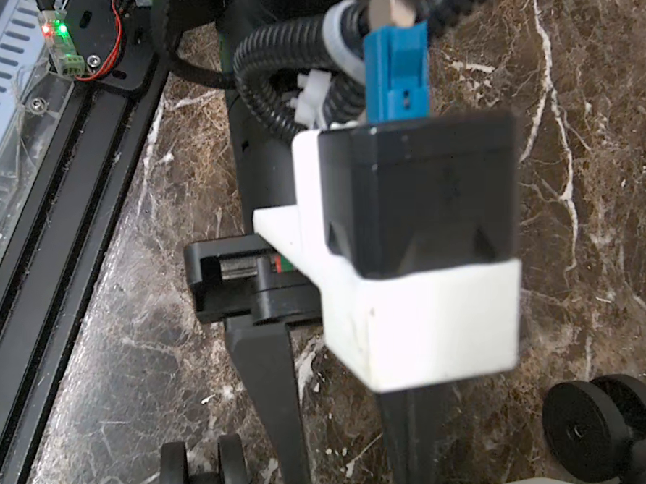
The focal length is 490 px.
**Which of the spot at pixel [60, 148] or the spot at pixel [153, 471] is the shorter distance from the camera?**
The spot at pixel [153, 471].

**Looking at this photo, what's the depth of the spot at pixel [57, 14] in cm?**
Around 34.5 cm.

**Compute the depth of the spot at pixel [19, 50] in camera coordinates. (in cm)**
Around 34.8 cm.

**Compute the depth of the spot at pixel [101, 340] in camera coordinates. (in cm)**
Around 30.1 cm.

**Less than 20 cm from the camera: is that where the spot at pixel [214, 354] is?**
Nope.

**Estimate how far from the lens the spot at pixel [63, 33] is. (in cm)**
Around 33.9 cm.

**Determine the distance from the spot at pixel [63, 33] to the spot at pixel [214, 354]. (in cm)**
Around 23.9 cm.

